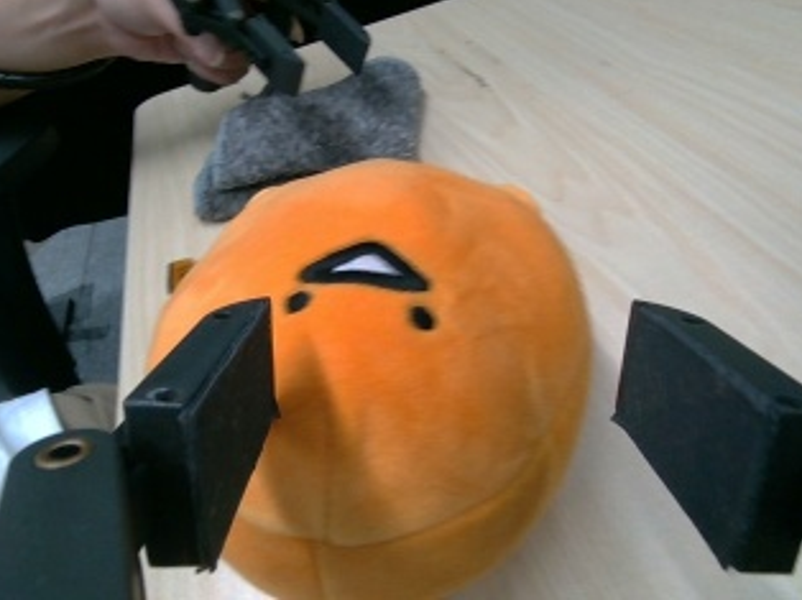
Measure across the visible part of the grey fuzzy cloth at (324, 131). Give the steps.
Actual size ≈ 15.4 cm
Edges: (200, 171), (423, 100)
Apparent size = sqrt((423 - 200)^2 + (171 - 100)^2) = 234 px
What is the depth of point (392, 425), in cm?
10.7
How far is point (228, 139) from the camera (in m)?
0.34
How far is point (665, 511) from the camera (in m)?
0.17
